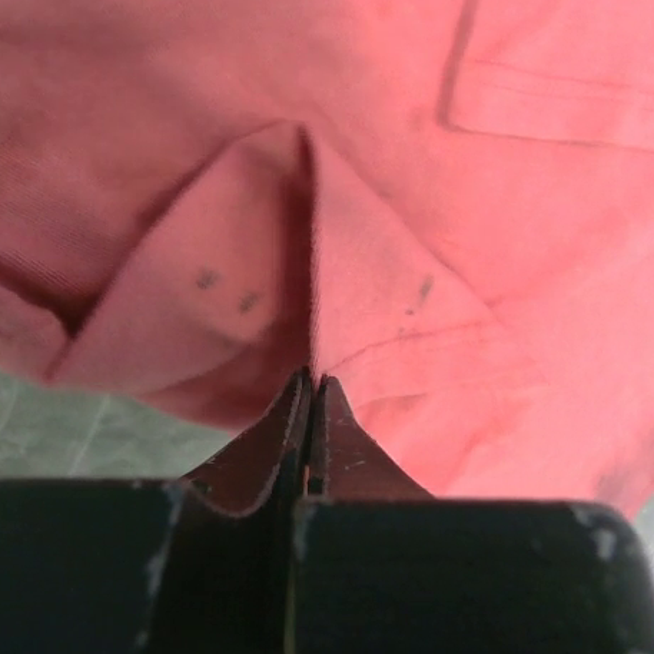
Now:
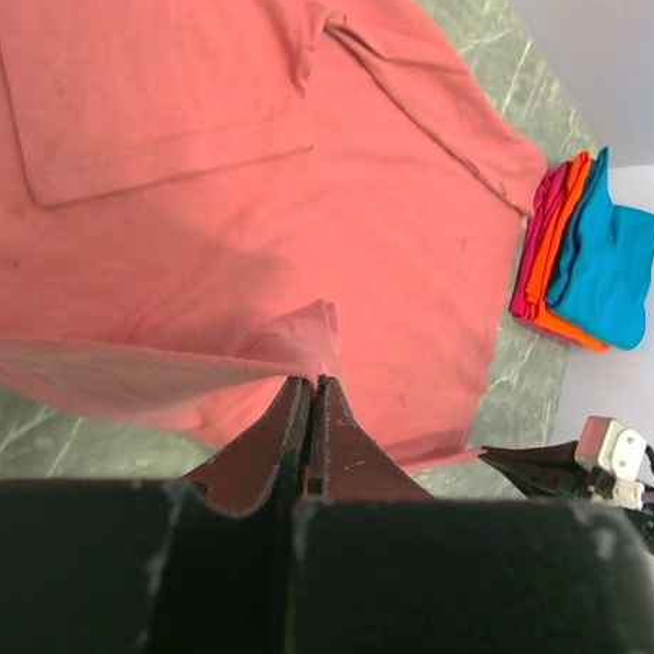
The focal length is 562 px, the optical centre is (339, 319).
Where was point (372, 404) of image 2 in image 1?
[579, 472]
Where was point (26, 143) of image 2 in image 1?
[476, 22]
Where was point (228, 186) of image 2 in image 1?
[617, 174]
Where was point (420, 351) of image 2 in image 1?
[643, 426]
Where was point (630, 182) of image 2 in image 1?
out of view
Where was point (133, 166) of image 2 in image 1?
[557, 108]
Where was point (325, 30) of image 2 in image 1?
out of view
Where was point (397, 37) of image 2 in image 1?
out of view
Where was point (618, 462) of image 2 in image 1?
out of view
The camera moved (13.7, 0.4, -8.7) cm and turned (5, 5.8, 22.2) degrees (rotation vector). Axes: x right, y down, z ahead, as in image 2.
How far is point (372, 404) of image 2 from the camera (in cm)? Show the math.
In image 1: (579, 472)
Lens distortion: small
With the camera's turn undone = (579, 472) rotated by (-5, -5.8, -22.2) degrees = (567, 427)
Parallax in x = 567 − 372 = 195 px
Pixels from centre = 567 − 339 = 228 px
Depth = (focal length × move right − pixels from centre × move ahead) / parallax = (562 × 13.7 − 228 × (-8.7)) / 195 = (7699.4 − (-1983.6)) / 195 = 9683 / 195 = 49.7 cm
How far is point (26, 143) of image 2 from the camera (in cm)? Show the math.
In image 1: (476, 22)
Lens distortion: small
With the camera's turn undone = (476, 22) rotated by (-5, -5.8, -22.2) degrees = (308, 66)
Parallax in x = 308 − 26 = 282 px
Pixels from centre = 308 − 339 = -31 px
Depth = (focal length × move right − pixels from centre × move ahead) / parallax = (562 × 13.7 − (-31) × (-8.7)) / 282 = (7699.4 − 269.7) / 282 = 7429.7 / 282 = 26.3 cm
